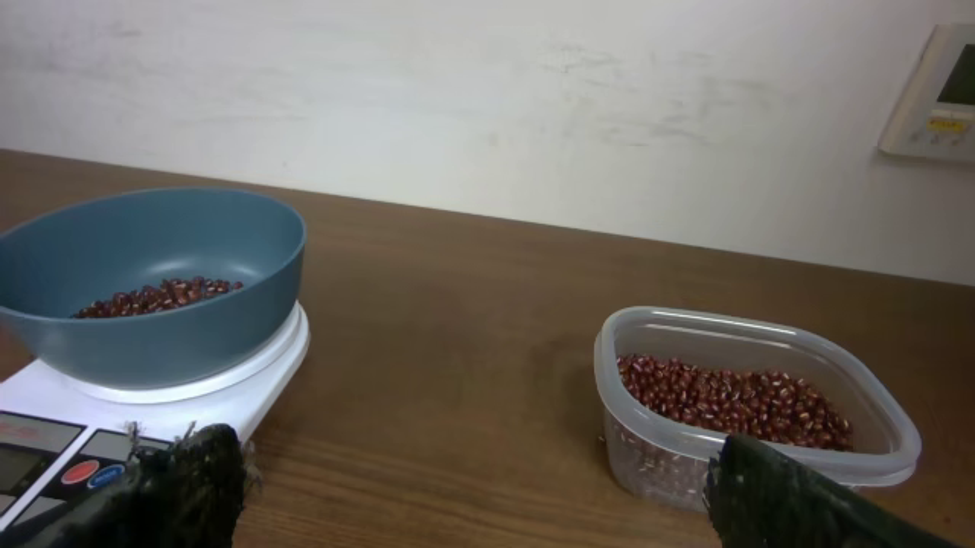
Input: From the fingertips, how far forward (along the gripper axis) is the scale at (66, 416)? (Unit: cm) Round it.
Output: 14
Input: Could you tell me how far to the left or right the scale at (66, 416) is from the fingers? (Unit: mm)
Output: left 237
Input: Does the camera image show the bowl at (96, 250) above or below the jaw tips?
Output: above
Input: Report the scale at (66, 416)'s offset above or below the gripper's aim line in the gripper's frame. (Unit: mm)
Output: down 118
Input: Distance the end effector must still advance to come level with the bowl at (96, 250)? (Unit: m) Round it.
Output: 0.24
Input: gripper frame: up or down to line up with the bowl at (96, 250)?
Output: down
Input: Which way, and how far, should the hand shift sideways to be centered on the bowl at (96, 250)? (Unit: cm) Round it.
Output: left 27
